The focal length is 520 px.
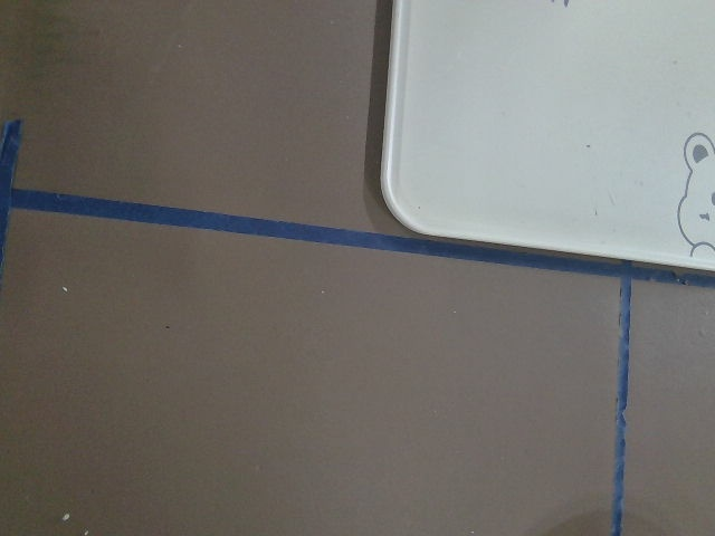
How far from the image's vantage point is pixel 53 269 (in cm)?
26.5

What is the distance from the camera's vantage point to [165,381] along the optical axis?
281 millimetres

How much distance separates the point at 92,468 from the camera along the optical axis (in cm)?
26.7

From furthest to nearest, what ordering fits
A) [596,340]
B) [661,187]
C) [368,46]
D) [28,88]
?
1. [661,187]
2. [596,340]
3. [368,46]
4. [28,88]

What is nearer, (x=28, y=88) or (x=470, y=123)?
(x=28, y=88)

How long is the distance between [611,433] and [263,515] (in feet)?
0.82

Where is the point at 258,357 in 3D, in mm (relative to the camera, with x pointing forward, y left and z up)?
(297, 57, -50)

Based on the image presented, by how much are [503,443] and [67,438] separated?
26.0 centimetres

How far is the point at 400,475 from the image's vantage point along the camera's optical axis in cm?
32.1

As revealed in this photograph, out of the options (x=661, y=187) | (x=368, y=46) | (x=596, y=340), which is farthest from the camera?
(x=661, y=187)

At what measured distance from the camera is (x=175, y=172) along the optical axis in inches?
11.30

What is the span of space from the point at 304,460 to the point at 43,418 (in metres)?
0.14

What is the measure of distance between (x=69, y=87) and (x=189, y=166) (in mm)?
71

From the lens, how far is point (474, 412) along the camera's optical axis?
13.38 inches

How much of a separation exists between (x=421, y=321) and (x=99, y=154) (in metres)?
0.21

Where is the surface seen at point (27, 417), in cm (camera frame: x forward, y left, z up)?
(25.9, 16.5, -7.3)

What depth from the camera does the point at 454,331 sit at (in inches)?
13.30

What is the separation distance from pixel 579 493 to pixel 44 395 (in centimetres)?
34.2

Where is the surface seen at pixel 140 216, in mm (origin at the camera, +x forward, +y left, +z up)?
(280, 117, 30)

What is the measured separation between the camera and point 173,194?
286 millimetres

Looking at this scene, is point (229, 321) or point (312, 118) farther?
point (312, 118)

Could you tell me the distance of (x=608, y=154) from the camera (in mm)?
384
